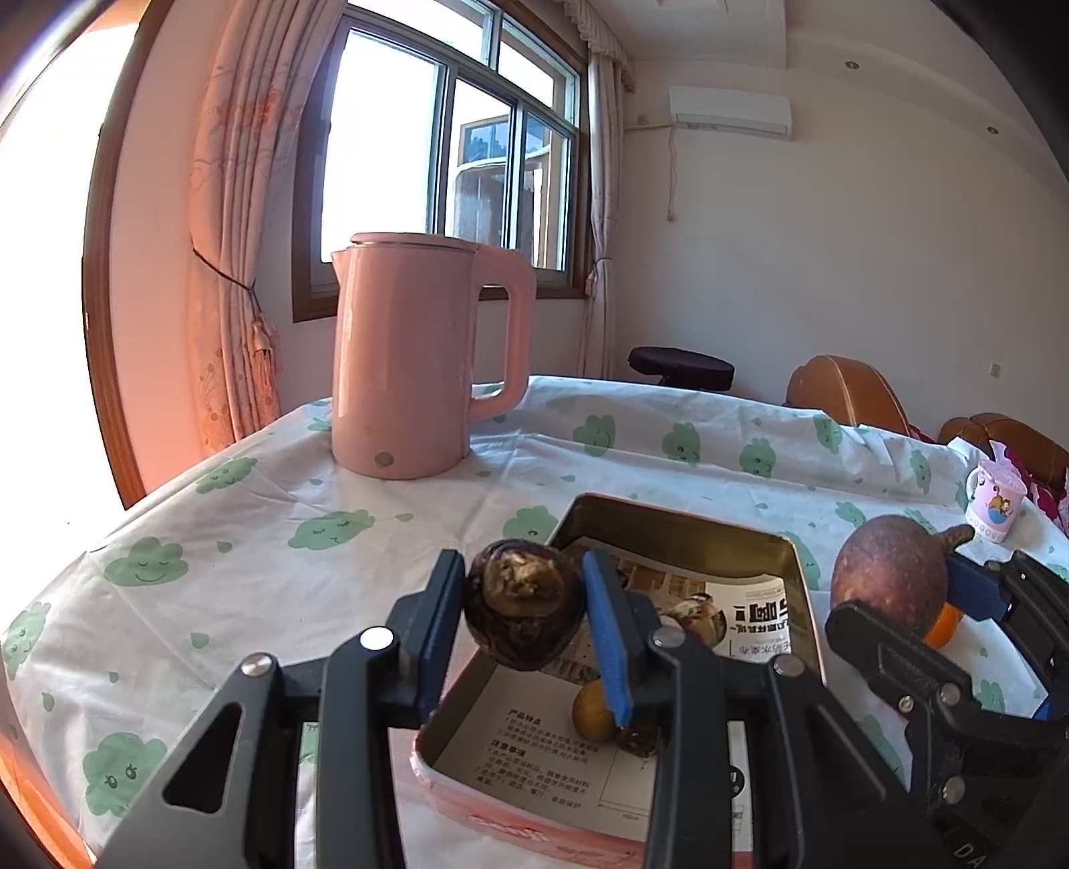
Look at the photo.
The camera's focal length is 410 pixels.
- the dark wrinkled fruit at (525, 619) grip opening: 1.4 inches.
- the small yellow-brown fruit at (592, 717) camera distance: 5.5 inches.
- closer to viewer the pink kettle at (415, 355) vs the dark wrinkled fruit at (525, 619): The dark wrinkled fruit.
